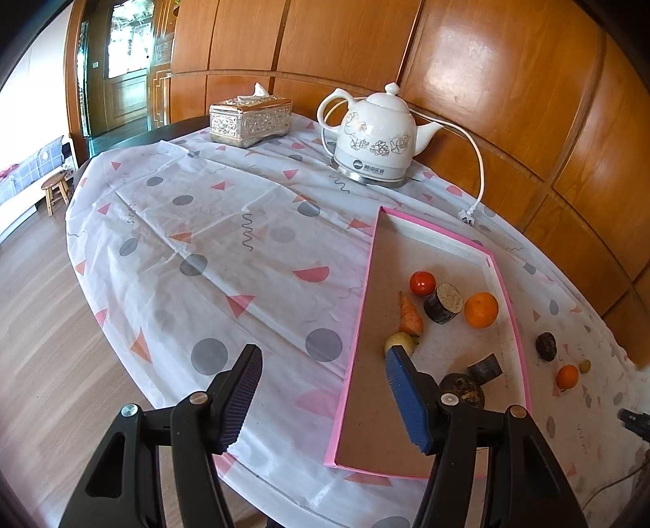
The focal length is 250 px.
Question: i need the depth for the dark cut chunk at pixel (444, 303)
No need to be exact. Don't use digits. If something is missing from the image, reply "not visible".
Answer: Twenty-two centimetres

Question: Find a tomato and give the pixel. If something is missing from the image, reply "not visible".
Answer: (421, 283)

Question: Depth to the silver tissue box, please. No need to be exact. Don't use digits. If something is missing from the image, reply "not visible".
Answer: Forty-one centimetres

